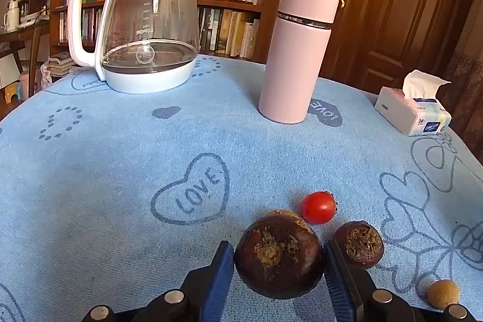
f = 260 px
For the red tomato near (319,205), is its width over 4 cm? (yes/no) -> No.
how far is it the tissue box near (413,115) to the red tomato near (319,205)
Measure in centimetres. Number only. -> 27.1
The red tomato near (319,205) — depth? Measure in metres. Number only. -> 0.194
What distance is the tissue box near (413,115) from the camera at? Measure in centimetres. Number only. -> 35.8
